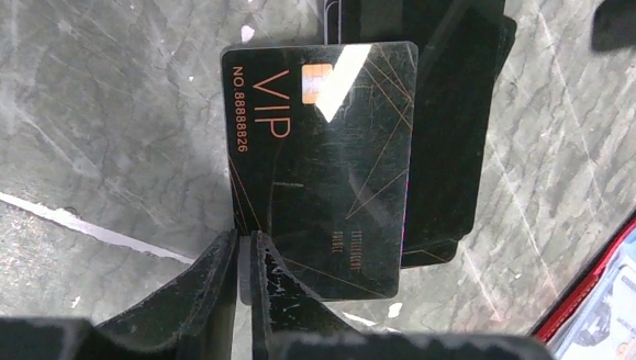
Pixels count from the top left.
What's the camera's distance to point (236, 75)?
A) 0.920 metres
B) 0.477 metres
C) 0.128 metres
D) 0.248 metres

C)

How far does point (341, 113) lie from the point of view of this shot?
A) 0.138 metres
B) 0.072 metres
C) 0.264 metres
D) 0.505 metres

A)

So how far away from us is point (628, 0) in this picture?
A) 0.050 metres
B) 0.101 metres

B)

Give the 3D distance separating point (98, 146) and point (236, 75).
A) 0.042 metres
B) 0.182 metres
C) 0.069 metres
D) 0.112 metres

A)

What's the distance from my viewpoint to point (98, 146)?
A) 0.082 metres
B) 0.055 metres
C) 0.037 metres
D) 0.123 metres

D)

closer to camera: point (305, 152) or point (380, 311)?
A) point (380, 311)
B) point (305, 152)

B)

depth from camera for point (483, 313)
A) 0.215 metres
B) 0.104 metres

A)

